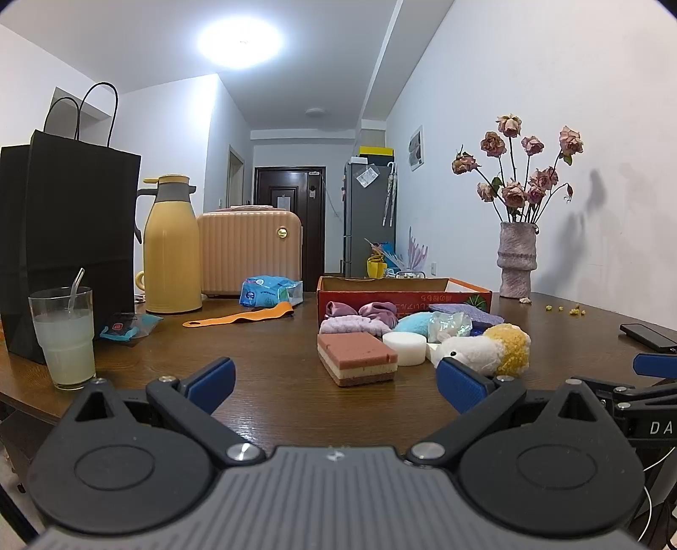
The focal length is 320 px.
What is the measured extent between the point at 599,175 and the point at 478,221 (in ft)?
2.932

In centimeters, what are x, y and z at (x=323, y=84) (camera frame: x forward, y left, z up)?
(313.0, 16.4, 228.2)

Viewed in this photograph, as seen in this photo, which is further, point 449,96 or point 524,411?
point 449,96

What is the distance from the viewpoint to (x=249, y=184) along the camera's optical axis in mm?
4756

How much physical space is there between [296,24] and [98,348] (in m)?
2.755

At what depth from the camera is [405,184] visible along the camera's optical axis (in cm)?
300.4

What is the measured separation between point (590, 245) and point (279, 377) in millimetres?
970

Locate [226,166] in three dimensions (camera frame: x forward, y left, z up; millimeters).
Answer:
(3513, 1358, 1415)

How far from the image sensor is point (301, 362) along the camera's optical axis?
0.396 meters

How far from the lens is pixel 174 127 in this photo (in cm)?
267.9

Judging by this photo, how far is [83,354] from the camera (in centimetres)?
26.0

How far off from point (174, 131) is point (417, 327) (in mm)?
3300

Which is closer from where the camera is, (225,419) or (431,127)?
(225,419)

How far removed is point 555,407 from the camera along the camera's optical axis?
0.068m

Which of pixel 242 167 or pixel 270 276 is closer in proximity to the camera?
pixel 270 276

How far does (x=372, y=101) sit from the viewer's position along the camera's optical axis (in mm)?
3270

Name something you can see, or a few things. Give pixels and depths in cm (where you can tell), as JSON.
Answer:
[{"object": "peach suitcase", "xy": [250, 252], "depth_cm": 81.6}, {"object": "yellow thermos jug", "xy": [172, 250], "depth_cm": 61.6}, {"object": "black paper bag", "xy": [64, 237]}]

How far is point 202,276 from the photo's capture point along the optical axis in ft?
2.659
